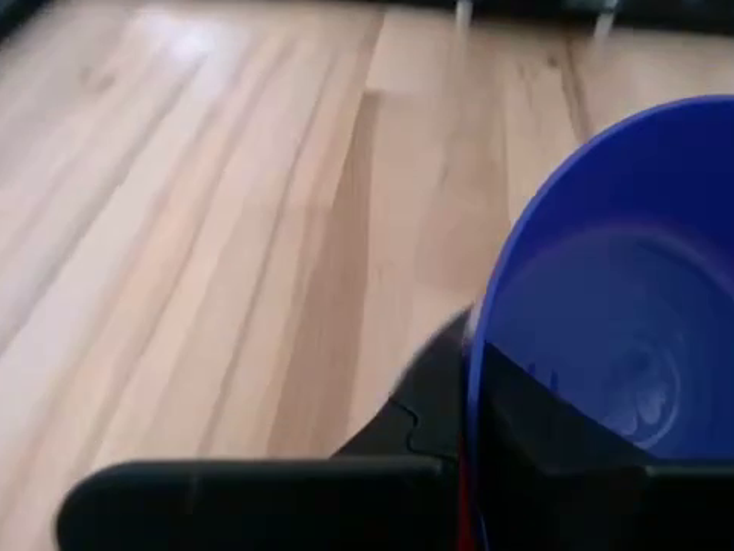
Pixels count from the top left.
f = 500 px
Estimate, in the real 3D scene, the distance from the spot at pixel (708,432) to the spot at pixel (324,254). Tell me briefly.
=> About 167 mm, straight-line.
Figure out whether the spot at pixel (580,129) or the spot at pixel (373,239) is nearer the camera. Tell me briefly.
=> The spot at pixel (373,239) is closer.
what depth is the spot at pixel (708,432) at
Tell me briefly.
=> Estimated at 127 mm.
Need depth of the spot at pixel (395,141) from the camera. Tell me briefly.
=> 287 mm or so.
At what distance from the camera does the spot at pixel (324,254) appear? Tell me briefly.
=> Close to 237 mm.
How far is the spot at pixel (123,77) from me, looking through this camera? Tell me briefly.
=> Around 330 mm.
